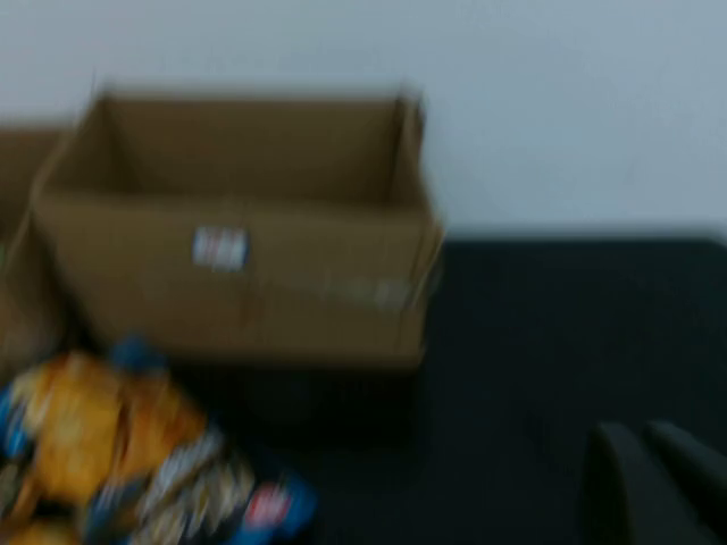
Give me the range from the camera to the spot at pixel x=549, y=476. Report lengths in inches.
21.1
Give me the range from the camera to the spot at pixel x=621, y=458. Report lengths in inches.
4.0
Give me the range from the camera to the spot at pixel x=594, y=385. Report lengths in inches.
23.7
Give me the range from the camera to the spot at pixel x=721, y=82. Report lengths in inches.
25.3
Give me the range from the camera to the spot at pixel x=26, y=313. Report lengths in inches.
20.5
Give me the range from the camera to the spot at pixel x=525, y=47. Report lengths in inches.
24.0
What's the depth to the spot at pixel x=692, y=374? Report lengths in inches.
24.3
